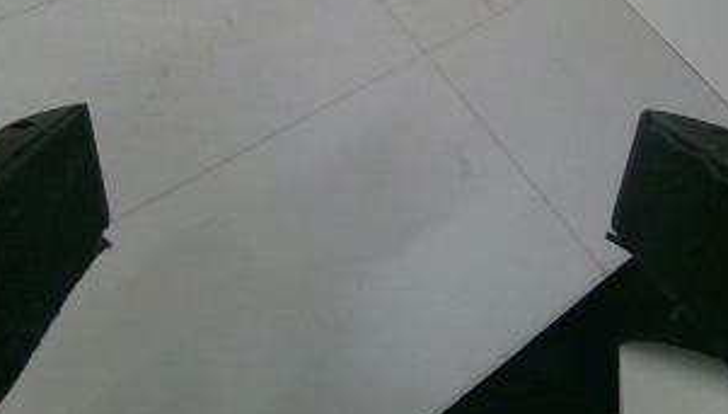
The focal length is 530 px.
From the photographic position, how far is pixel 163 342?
15.8cm

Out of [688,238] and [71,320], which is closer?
[688,238]

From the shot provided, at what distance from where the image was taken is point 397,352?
17.2 centimetres

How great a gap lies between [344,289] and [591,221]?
97 millimetres

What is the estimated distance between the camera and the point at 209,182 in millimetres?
178

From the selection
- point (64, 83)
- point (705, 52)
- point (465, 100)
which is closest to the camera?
point (64, 83)

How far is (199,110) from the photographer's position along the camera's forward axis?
0.610 ft

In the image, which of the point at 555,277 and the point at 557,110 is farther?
the point at 557,110

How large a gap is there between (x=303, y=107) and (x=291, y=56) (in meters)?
0.02

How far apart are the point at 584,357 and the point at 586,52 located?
127 mm

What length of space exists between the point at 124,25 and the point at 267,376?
0.14 m

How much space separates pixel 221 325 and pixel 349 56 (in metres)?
0.11

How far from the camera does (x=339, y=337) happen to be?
0.17 m

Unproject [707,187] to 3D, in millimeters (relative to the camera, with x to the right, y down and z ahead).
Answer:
(45, -3, 72)

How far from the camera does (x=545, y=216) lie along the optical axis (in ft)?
0.65

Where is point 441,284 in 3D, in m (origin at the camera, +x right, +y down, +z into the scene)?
(0.026, 0.026, 0.182)

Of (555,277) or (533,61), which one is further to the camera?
(533,61)

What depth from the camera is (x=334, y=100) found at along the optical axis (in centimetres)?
19.8

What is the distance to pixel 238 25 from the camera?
20.1 centimetres

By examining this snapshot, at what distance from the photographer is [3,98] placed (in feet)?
0.57

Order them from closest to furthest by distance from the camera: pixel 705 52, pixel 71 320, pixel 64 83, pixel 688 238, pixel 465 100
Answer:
pixel 688 238 → pixel 71 320 → pixel 64 83 → pixel 465 100 → pixel 705 52

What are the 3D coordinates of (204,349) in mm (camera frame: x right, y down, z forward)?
(-49, 44, 160)

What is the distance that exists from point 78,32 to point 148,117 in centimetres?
4.6
